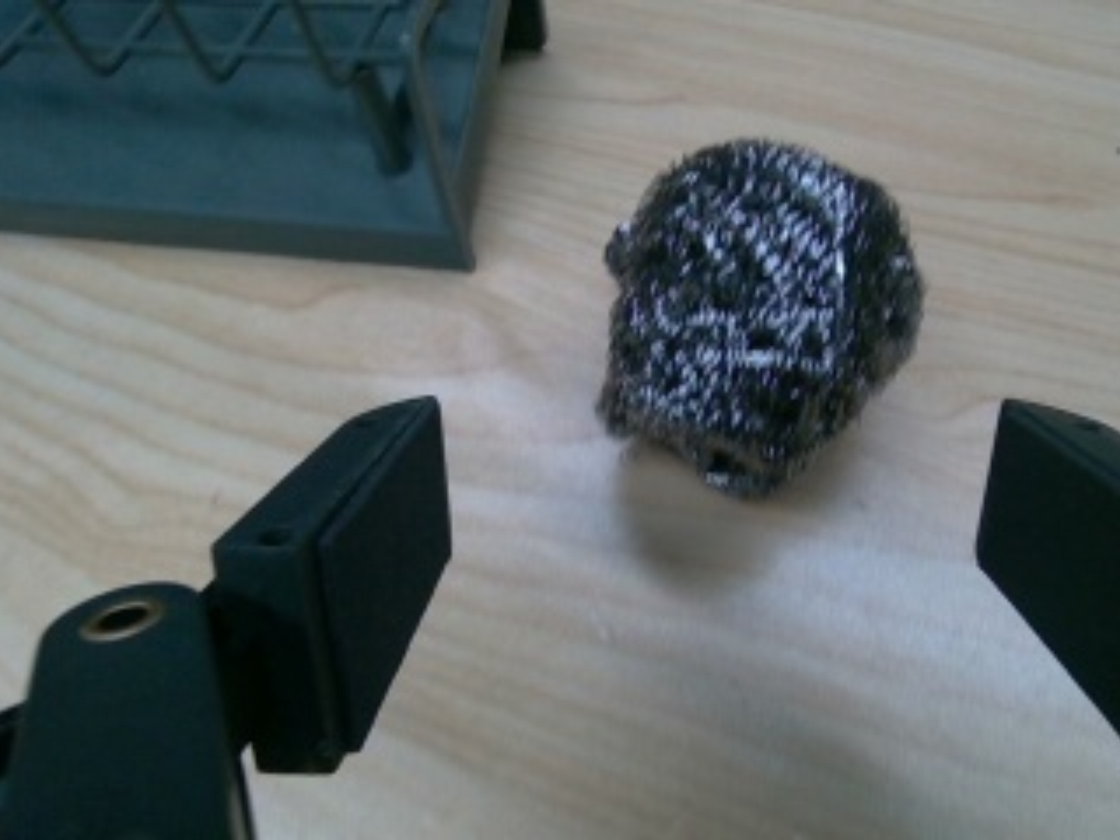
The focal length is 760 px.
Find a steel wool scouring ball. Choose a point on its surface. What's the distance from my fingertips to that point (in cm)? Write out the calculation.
Where the fingertips would meet: pixel (713, 463), depth: about 11.2 cm
Steel wool scouring ball: pixel (764, 320), depth: about 12.3 cm
Ahead = object depth - fingertip depth = 12.3 - 11.2 = 1.1 cm
Right of the fingertips: about 0.9 cm
Down from the fingertips: about -2.3 cm
Straight-line distance = sqrt(ahead^2 + right^2 + down^2) = sqrt(1.1^2 + 0.9^2 + (-2.3)^2) = 2.7 cm
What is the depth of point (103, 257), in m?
0.198
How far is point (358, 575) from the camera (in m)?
0.073
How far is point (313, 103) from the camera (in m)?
0.188
